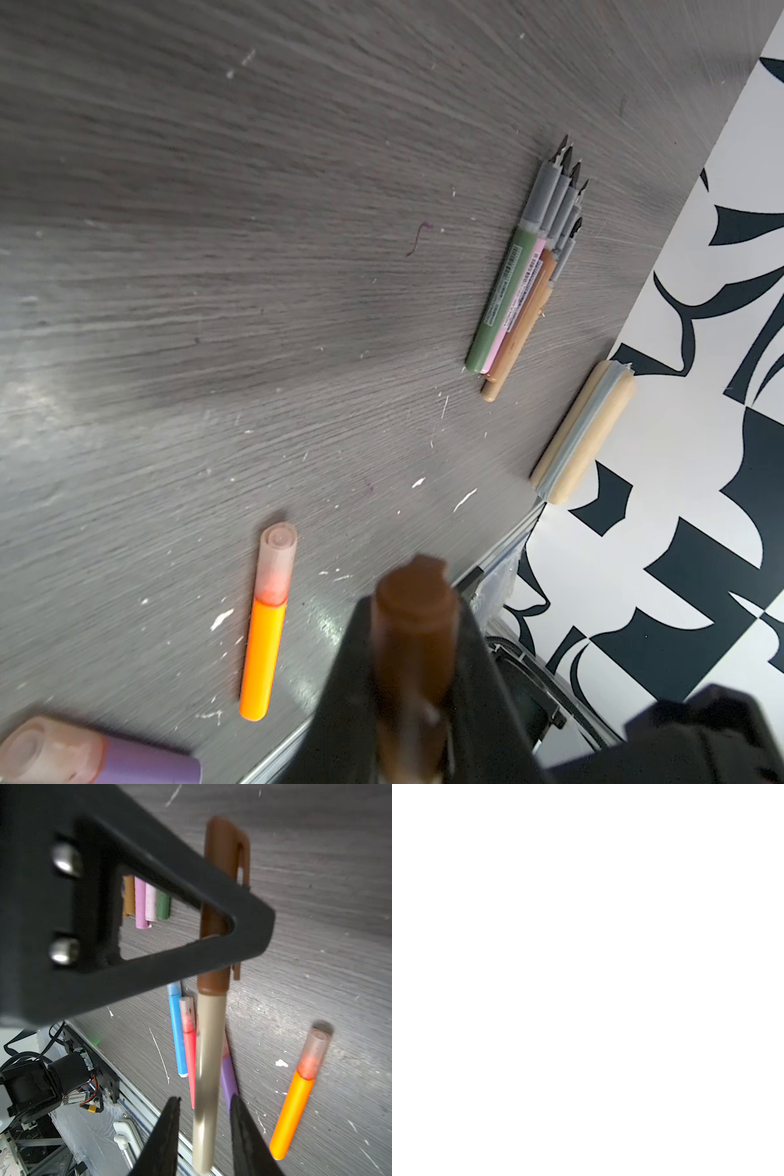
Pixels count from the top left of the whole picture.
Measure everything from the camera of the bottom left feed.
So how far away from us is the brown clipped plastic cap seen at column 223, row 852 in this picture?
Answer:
7.4 centimeters
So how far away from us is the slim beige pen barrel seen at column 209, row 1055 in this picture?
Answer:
9.1 centimeters
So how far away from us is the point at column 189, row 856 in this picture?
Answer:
6.4 centimeters
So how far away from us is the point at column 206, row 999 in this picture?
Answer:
8.8 centimeters
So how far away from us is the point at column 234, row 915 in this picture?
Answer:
7.0 centimeters
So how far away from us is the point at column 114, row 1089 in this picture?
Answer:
40.8 centimeters
